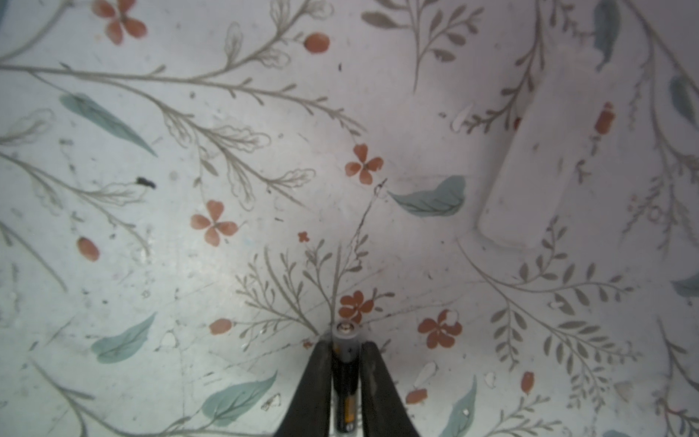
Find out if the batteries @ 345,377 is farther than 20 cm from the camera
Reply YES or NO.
NO.
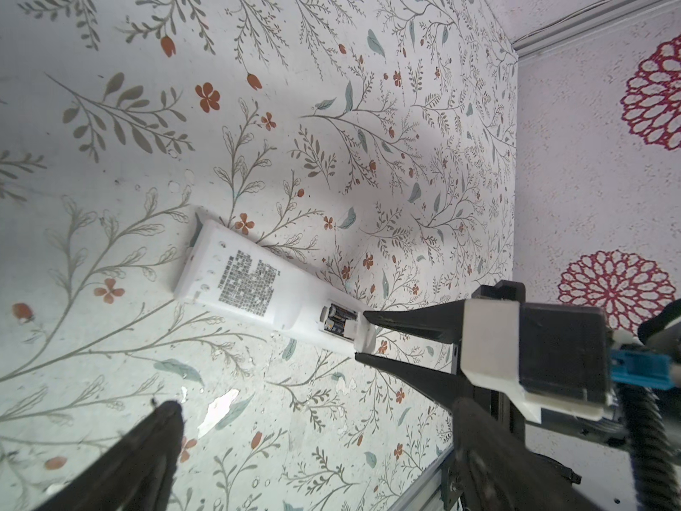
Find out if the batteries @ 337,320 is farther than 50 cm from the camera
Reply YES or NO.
NO.
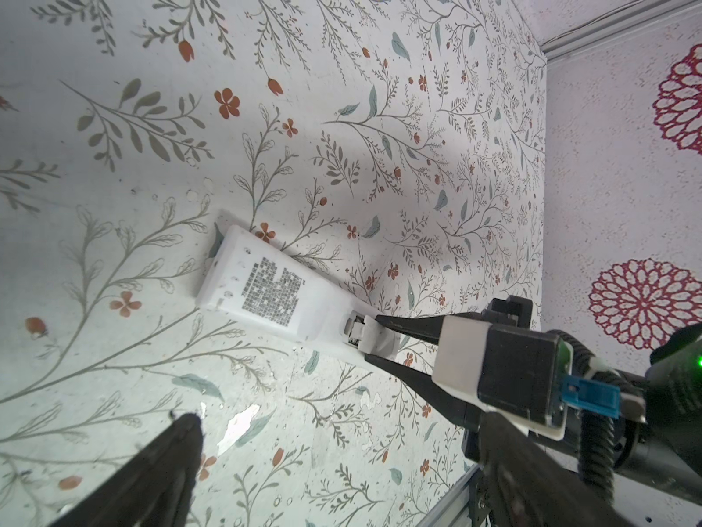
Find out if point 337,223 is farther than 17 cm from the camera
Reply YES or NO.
YES.
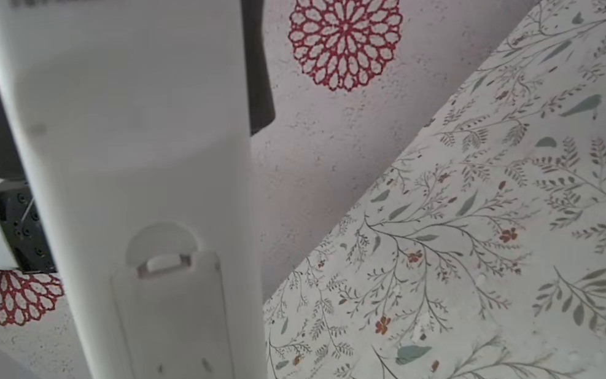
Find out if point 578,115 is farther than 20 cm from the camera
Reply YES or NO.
YES.
